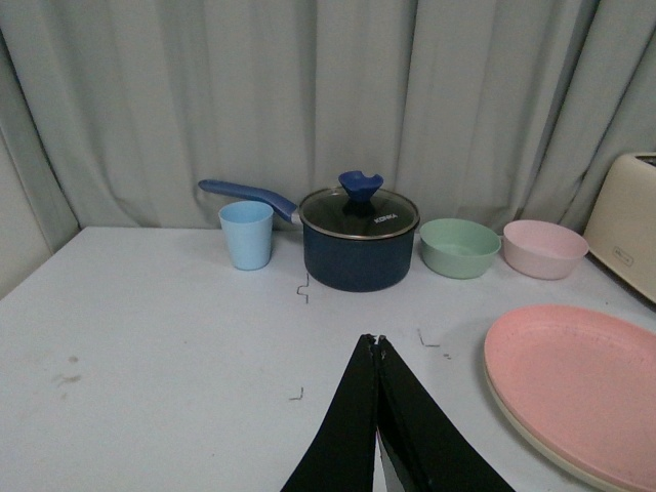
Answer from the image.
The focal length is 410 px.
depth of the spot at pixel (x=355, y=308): 0.54 m
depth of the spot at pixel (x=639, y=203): 0.56 m
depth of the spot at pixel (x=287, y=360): 0.46 m
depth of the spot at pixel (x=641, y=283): 0.56 m
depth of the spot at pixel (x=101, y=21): 0.52 m
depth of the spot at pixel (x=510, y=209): 0.67 m
